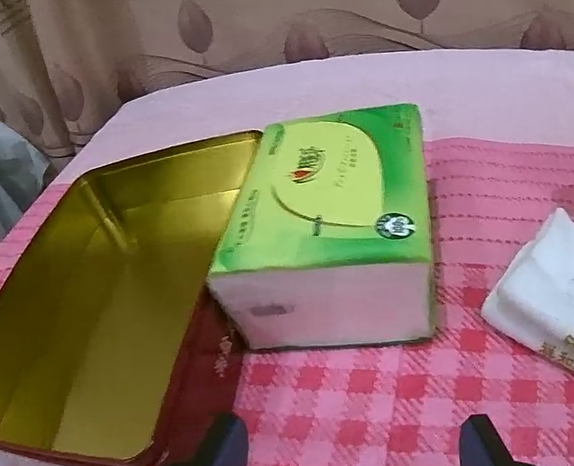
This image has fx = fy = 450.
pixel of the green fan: Green fan not found
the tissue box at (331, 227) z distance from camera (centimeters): 20.8
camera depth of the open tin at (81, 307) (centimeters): 32.2
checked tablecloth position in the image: (360, 417)
